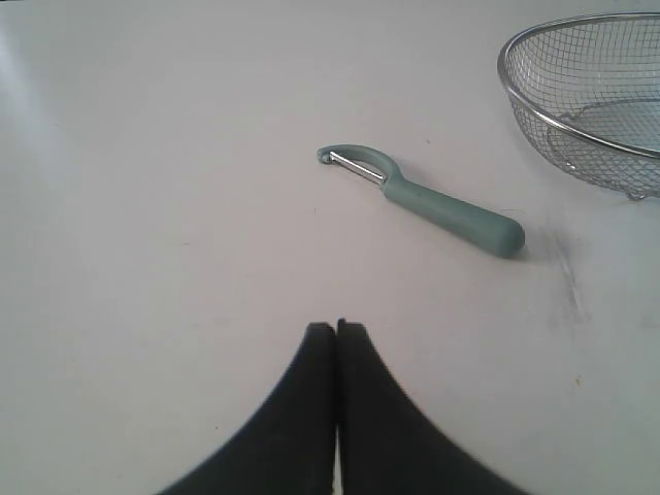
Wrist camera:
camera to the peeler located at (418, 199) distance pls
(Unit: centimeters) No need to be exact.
33 centimeters
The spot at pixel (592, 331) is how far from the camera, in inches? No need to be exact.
11 inches
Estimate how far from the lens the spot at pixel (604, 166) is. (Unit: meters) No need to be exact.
0.34 meters
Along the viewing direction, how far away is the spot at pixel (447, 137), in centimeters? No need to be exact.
42 centimeters
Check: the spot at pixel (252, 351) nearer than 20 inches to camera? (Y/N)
Y
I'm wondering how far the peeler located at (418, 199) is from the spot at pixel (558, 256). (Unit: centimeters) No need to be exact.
9 centimeters
